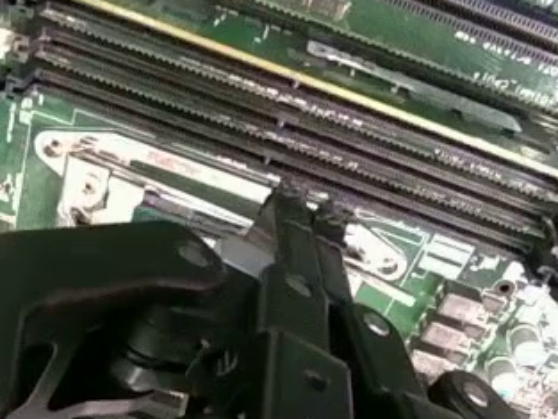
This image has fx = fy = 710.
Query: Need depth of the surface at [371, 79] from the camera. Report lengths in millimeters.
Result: Somewhere near 147 millimeters.
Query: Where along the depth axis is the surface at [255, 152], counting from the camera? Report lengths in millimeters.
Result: Approximately 175 millimeters.
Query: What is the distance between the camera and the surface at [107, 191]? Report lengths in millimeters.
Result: I'd say 183 millimeters.
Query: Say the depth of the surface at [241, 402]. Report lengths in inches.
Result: The camera is 3.5 inches from the surface at [241, 402].
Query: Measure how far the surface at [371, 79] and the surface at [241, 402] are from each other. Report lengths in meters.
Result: Approximately 0.081 meters.
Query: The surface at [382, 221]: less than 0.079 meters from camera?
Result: no
